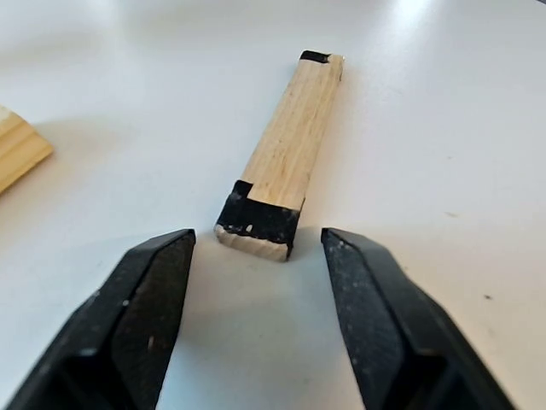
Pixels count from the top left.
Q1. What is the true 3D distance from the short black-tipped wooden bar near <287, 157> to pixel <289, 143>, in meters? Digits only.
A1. 0.008

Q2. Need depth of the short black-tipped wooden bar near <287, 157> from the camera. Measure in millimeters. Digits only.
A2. 113

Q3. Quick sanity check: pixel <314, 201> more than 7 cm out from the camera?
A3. yes

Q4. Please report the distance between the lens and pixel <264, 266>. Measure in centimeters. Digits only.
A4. 10.1

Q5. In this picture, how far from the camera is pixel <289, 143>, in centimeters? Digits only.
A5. 11.8

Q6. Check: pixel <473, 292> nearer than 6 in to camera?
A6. yes

